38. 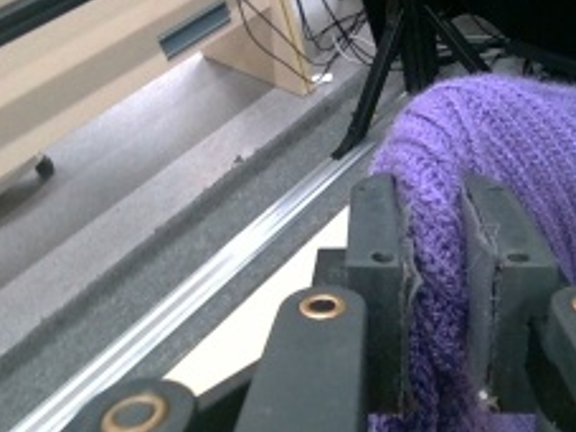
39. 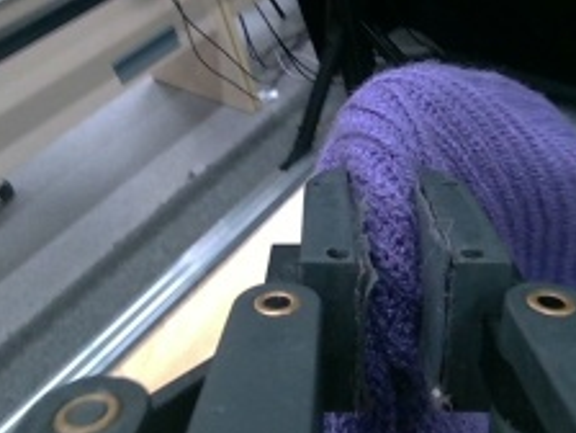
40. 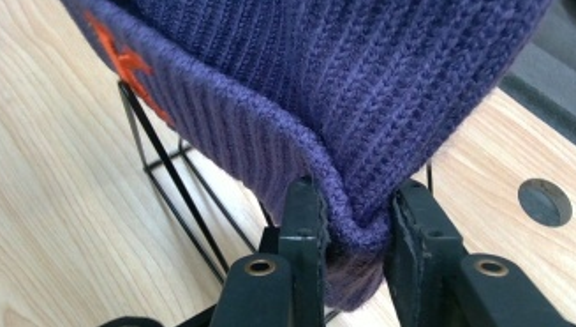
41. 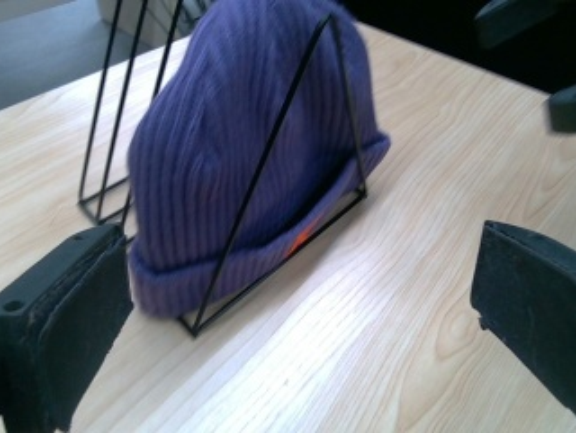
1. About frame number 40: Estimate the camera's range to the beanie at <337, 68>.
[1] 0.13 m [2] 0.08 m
2
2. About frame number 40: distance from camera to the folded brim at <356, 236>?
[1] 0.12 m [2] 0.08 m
2
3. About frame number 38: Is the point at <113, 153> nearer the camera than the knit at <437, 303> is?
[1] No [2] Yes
1
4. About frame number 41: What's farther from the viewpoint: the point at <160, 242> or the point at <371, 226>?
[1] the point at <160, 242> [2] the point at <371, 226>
2
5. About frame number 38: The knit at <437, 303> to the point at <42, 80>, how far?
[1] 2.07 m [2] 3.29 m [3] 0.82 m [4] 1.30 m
4
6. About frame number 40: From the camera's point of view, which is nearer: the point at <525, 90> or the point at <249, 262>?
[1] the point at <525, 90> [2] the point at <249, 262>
2
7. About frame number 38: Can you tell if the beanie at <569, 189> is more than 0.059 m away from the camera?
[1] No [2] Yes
2
